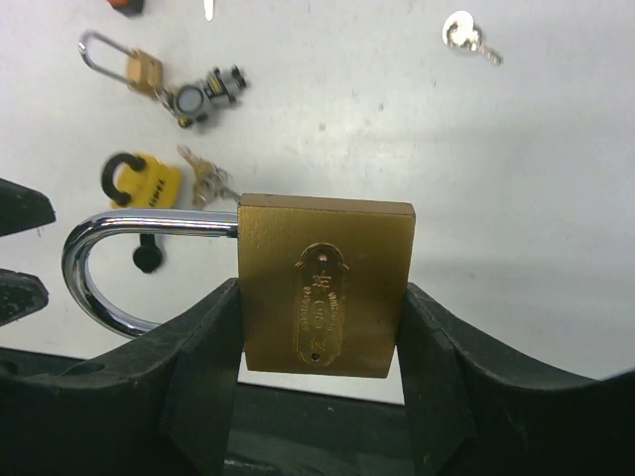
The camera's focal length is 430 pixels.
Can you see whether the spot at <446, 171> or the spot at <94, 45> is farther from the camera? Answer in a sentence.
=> The spot at <94, 45> is further.
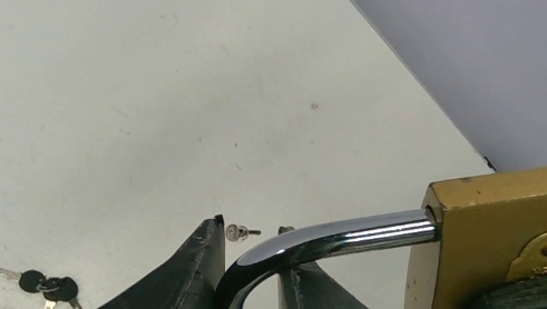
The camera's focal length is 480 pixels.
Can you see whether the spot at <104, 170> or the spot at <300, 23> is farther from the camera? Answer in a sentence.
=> The spot at <300, 23> is further.
